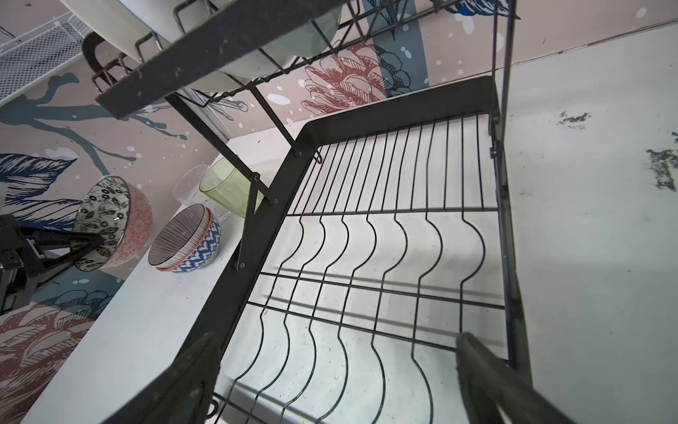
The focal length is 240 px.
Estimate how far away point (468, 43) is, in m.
0.409
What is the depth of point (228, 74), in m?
0.192
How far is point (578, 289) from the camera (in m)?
0.191
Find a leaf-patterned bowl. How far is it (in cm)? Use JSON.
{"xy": [114, 214], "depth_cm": 34.7}
